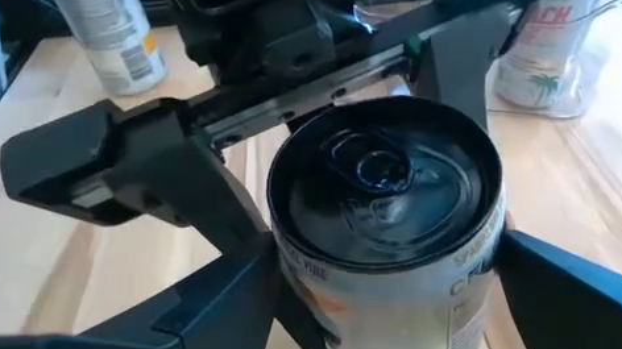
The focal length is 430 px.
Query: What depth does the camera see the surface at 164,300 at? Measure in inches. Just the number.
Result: 2.8
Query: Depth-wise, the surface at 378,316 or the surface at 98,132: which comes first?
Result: surface at 378,316
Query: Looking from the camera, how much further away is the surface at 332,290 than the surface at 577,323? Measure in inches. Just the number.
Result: 0.9
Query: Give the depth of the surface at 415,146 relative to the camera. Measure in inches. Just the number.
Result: 4.3
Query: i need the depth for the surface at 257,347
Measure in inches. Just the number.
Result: 3.5
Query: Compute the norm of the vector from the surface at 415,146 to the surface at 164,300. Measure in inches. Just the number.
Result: 2.7
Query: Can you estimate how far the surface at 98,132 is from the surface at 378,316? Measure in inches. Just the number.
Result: 3.6
